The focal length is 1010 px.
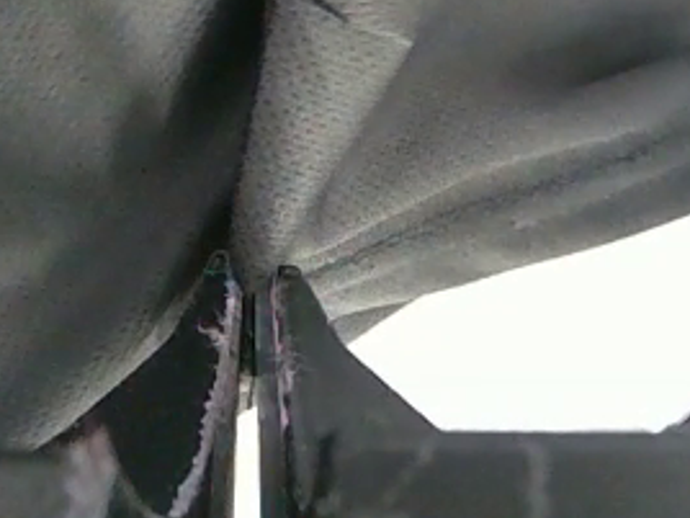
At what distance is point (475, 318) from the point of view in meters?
0.238

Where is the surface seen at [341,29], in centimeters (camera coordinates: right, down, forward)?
(0.0, -2.7, 11.9)

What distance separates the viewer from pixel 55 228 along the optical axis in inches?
5.03

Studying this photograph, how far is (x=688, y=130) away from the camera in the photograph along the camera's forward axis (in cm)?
20.1

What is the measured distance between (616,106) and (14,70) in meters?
0.115

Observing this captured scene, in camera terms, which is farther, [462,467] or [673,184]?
[673,184]

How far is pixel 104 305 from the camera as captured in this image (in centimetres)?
14.1

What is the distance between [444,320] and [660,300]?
110 mm

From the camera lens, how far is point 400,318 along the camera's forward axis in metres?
0.214

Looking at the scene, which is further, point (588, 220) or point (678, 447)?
point (588, 220)

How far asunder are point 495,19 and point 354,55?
4.0cm

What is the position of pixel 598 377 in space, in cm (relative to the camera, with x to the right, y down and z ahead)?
(7.6, 3.5, 31.6)

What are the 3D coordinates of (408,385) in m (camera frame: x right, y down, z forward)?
(0.014, 0.028, 0.235)

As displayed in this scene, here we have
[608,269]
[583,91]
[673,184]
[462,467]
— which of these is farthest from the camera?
[608,269]

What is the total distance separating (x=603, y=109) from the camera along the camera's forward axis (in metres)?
0.182

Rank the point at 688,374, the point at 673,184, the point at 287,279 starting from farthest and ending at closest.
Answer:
the point at 688,374 > the point at 673,184 > the point at 287,279

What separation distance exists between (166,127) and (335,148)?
2.3 cm

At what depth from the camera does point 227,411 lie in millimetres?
90

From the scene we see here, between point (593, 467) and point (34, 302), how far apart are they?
110mm

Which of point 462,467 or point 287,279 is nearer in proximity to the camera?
point 462,467

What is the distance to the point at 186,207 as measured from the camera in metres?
0.140

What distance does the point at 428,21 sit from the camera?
142 millimetres

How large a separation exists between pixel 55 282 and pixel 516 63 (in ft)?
0.266
